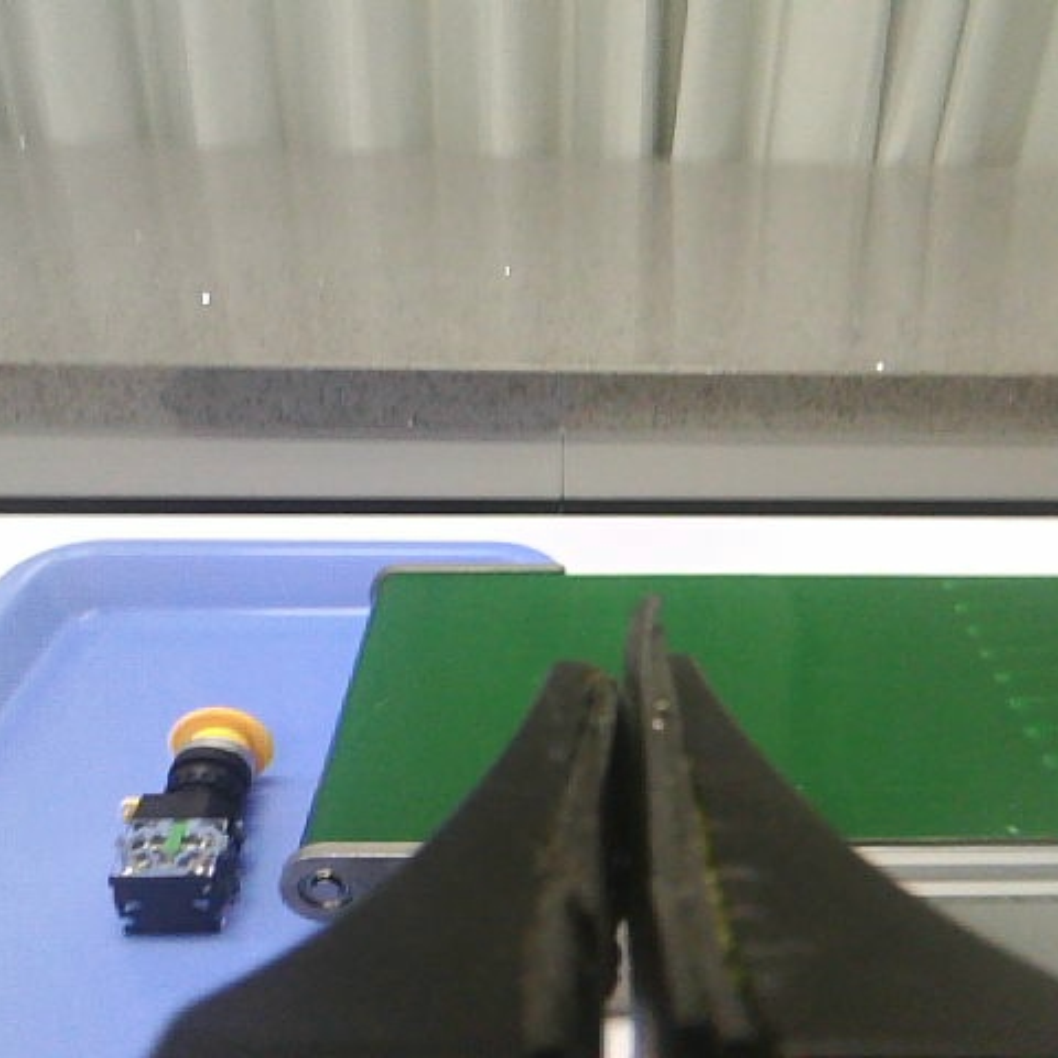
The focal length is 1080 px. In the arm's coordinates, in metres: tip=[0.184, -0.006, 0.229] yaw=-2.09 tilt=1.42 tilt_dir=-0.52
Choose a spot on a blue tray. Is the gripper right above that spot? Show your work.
Blue tray: pixel (9, 660)
Going straight down, the gripper lands: below the picture
Error right in the picture ~ -0.253 m
Error up in the picture ~ 0.294 m
Picture right, in the arm's axes = (cos(yaw), sin(yaw)) = (cos(-2.09), sin(-2.09)) = (-0.496, -0.868)
Picture up, in the arm's axes = (-sin(yaw), cos(yaw)) = (0.868, -0.496)
Move = error right * picture right + error up * picture up = -0.253 * (-0.496, -0.868) + 0.294 * (0.868, -0.496) = (0.381, 0.074) m
New position = tip + move = (0.184, -0.006) + (0.381, 0.074) = (0.565, 0.068) m
Distance to move = sqrt(0.381**2 + 0.074**2) = 0.388 m
Lined up (within 0.02 m)? 0.388 >= 0.02, so no
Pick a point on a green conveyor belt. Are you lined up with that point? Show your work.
Green conveyor belt: pixel (838, 695)
Going straight down, the gripper lands: below the picture
Error right in the picture ~ 0.085 m
Error up in the picture ~ 0.214 m
Picture right, in the arm's axes = (cos(yaw), sin(yaw)) = (cos(-2.09), sin(-2.09)) = (-0.496, -0.868)
Picture up, in the arm's axes = (-sin(yaw), cos(yaw)) = (0.868, -0.496)
Move = error right * picture right + error up * picture up = 0.085 * (-0.496, -0.868) + 0.214 * (0.868, -0.496) = (0.144, -0.180) m
New position = tip + move = (0.184, -0.006) + (0.144, -0.180) = (0.328, -0.186) m
Distance to move = sqrt(0.144**2 + (-0.180)**2) = 0.231 m
Lined up (within 0.02 m)? 0.231 >= 0.02, so no
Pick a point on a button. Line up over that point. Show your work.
Button: pixel (186, 821)
Going straight down, the gripper lands: below the picture
Error right in the picture ~ -0.138 m
Error up in the picture ~ 0.185 m
Picture right, in the arm's axes = (cos(yaw), sin(yaw)) = (cos(-2.09), sin(-2.09)) = (-0.496, -0.868)
Picture up, in the arm's axes = (-sin(yaw), cos(yaw)) = (0.868, -0.496)
Move = error right * picture right + error up * picture up = -0.138 * (-0.496, -0.868) + 0.185 * (0.868, -0.496) = (0.229, 0.028) m
New position = tip + move = (0.184, -0.006) + (0.229, 0.028) = (0.413, 0.022) m
Distance to move = sqrt(0.229**2 + 0.028**2) = 0.231 m
Lined up to begin with (within 0.02 m)? 0.231 >= 0.02, so no
